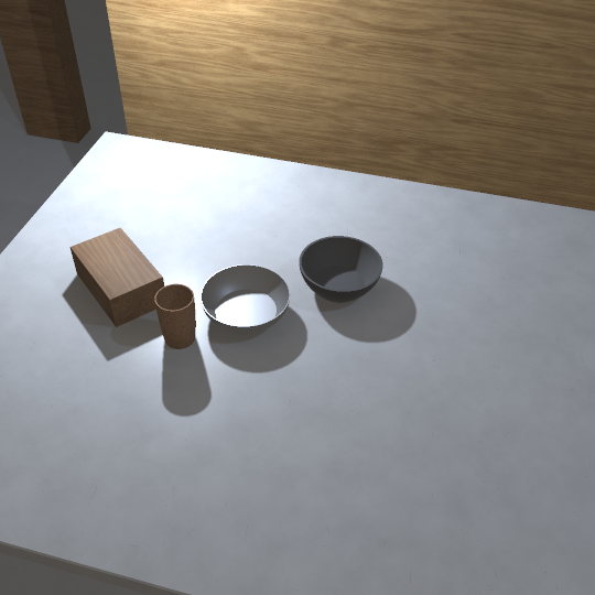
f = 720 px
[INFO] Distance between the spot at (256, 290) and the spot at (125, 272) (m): 0.19
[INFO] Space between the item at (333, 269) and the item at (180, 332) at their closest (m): 0.17
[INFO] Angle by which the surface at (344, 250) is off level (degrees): 64
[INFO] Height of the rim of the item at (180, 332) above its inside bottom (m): 0.08
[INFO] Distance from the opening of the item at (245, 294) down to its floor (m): 0.03
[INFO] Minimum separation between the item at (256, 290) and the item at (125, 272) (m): 0.06
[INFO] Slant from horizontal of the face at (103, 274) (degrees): 0
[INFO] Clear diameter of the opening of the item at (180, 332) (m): 0.05
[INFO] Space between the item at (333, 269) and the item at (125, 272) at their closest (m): 0.20
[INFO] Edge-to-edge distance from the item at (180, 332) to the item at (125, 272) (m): 0.04
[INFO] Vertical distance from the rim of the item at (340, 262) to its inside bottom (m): 0.04
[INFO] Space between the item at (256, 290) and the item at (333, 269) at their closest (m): 0.03
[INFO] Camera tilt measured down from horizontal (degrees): 44
